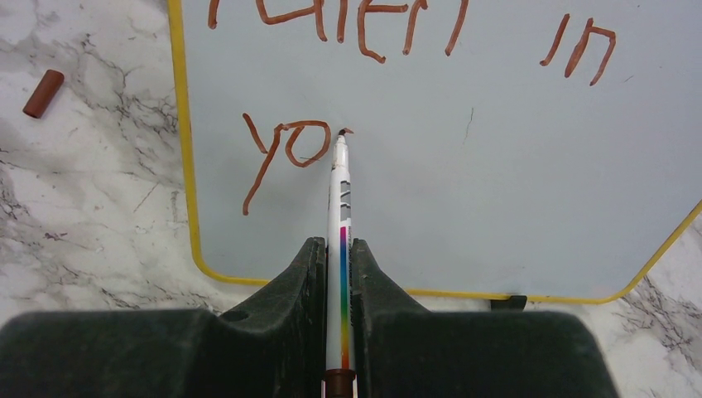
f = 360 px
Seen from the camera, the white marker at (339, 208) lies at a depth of 15.5 cm.
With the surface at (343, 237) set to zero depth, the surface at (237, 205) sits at 7.7 cm.
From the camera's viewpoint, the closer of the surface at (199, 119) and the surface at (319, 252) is the surface at (319, 252).
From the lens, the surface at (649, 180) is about 23.5 cm away.
